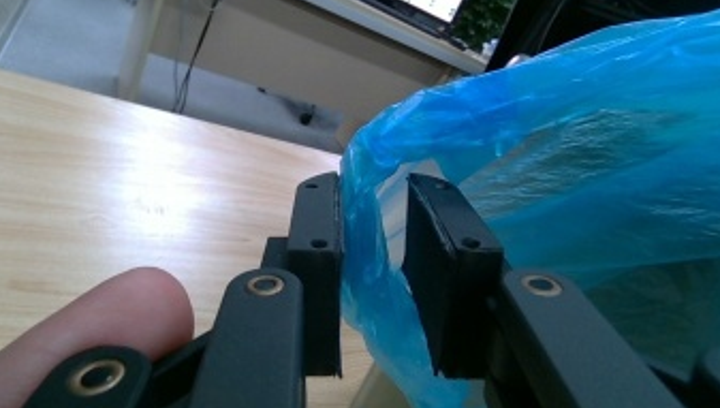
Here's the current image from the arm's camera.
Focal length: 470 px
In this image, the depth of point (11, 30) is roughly 1.8 m.
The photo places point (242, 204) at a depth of 0.4 m.
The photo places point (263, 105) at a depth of 2.5 m.
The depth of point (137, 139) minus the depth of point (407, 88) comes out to -1.6 m.
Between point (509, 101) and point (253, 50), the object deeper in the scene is point (253, 50).
